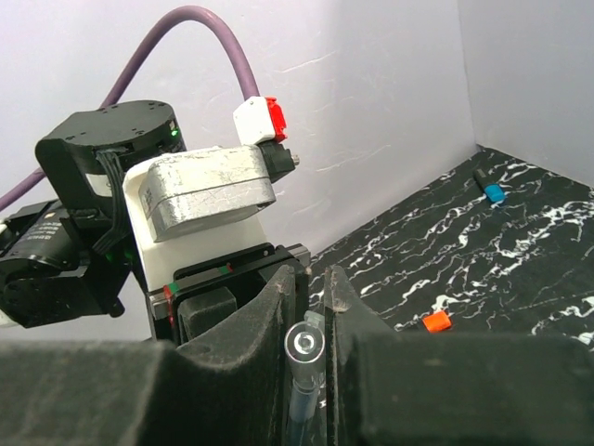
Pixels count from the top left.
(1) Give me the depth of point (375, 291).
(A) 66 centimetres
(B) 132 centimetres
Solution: A
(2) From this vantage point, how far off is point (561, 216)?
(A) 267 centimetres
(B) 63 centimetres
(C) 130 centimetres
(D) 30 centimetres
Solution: B
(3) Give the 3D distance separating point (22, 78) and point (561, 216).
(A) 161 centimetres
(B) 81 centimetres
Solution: B
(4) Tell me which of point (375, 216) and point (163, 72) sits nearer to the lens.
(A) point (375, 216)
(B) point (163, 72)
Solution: B
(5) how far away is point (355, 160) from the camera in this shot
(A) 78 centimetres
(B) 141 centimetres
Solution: A
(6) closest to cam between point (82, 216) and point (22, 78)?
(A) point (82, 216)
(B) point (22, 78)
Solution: A
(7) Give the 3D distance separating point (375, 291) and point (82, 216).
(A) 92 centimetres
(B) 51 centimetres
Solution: B
